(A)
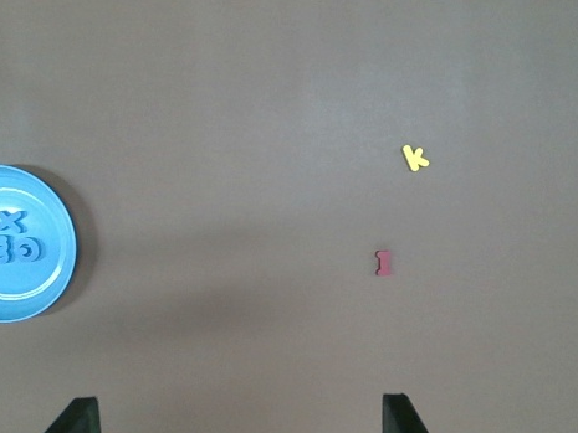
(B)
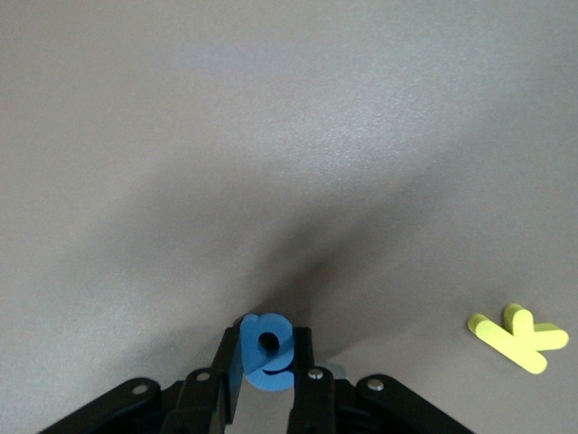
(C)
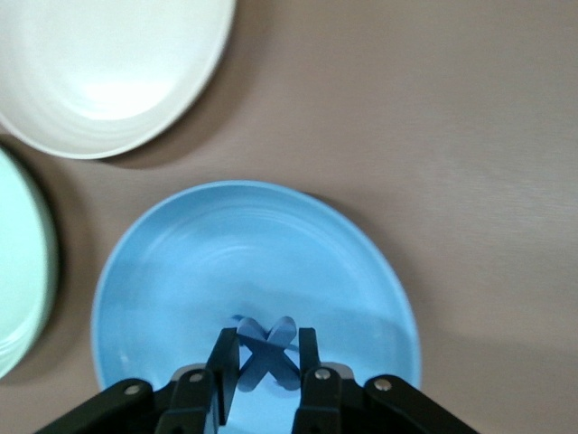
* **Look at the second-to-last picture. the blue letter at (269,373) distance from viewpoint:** 15 centimeters
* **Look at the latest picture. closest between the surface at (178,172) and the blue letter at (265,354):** The blue letter at (265,354)
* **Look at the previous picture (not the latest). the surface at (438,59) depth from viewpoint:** 14 centimeters
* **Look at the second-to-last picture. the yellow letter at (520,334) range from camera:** 14 centimeters
